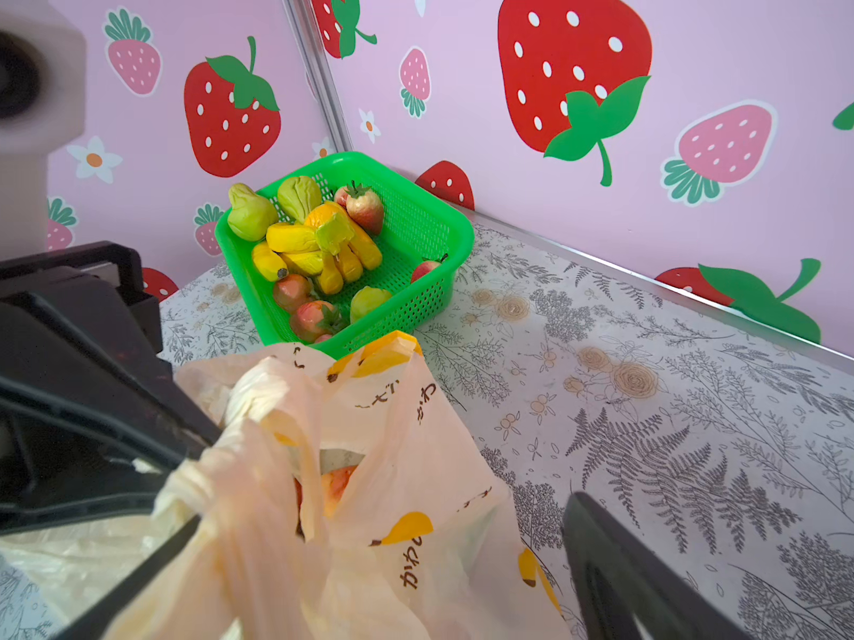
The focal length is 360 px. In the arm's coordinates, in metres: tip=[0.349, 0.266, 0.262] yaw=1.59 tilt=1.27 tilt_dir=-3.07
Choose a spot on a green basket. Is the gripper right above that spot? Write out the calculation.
Green basket: pixel (426, 230)
Going straight down, the gripper lands at: (459, 634)
Offset right in the image: about 0.010 m, after correcting for the viewing angle (in raw pixels, the point is left of the landing spot)
Offset up in the image: about 0.392 m
Image right, in the arm's axes = (cos(yaw), sin(yaw)) = (cos(1.59), sin(1.59)) = (-0.019, 1.000)
Image up, in the arm's axes = (-sin(yaw), cos(yaw)) = (-1.000, -0.019)
Move = offset right * image right + offset up * image up = 0.010 * (-0.019, 1.000) + 0.392 * (-1.000, -0.019) = (-0.392, 0.003) m
Target = tip + move = (0.349, 0.266) + (-0.392, 0.003) = (-0.043, 0.269) m
Distance to move = sqrt((-0.392)^2 + 0.003^2) = 0.392 m
Lined up (within 0.02 m)? 0.392 >= 0.02, so no
